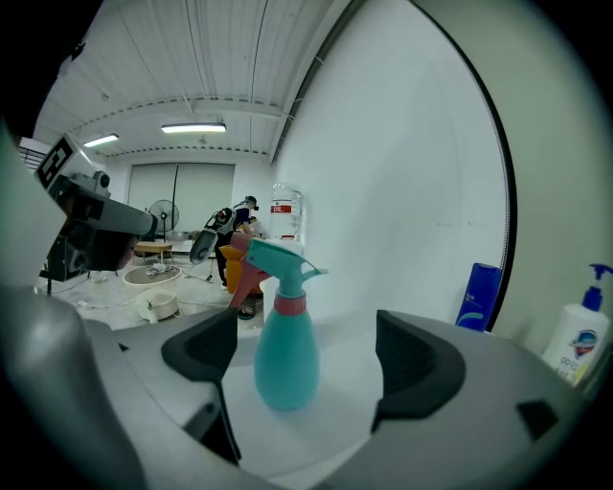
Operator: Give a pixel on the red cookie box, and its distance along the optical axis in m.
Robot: I'd need a view that shows the red cookie box, and this one doesn't.
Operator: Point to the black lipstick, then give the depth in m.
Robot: I'd need a view that shows the black lipstick, and this one doesn't.
